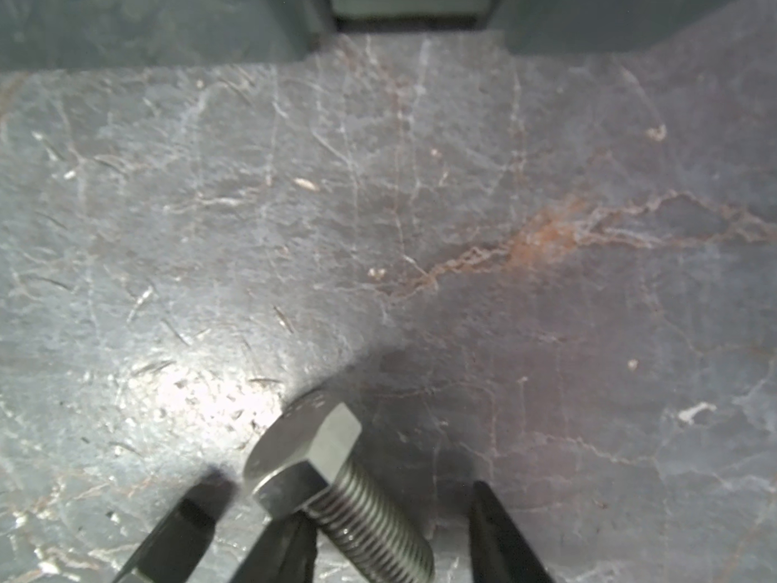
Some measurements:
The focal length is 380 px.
What movement along the gripper's own three axes takes its tips to the silver bolt located at (303, 473)? I need it in inches. Answer in a sentence.
Answer: From the current fingertip position, the silver bolt located at (303, 473) is reached by moving 0.6 inches left, 1.0 inches up and 0.4 inches back.
